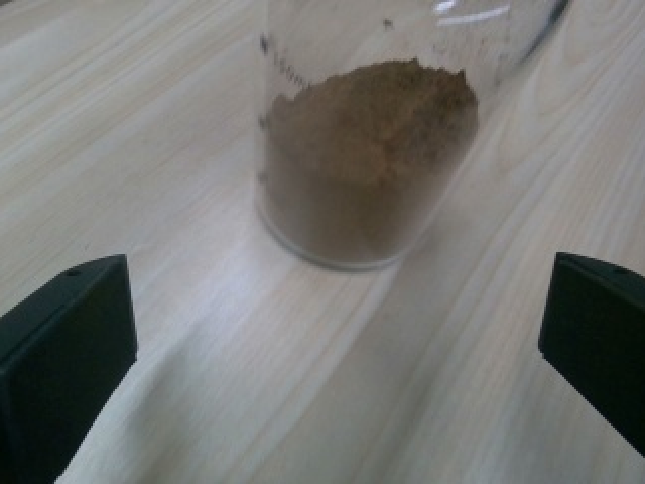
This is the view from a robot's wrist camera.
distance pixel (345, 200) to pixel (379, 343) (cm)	5.4
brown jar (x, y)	(365, 164)
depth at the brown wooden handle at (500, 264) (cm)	Brown wooden handle not found
